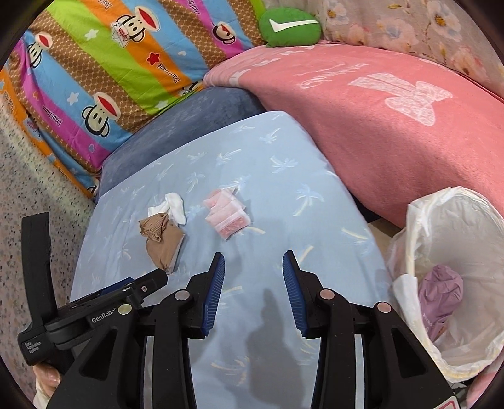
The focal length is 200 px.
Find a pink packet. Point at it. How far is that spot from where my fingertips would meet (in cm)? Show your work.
Where the fingertips would meet: pixel (255, 265), depth: about 12.9 cm
Pink packet: pixel (231, 220), depth: about 25.1 cm
Ahead = object depth - fingertip depth = 25.1 - 12.9 = 12.2 cm
Right of the fingertips: about -2.9 cm
Down from the fingertips: about -2.6 cm
Total distance = sqrt(ahead^2 + right^2 + down^2) = sqrt(12.2^2 + (-2.9)^2 + (-2.6)^2) = 12.8 cm
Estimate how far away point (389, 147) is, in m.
0.27
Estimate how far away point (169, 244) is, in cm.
25.2
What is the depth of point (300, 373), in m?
0.14
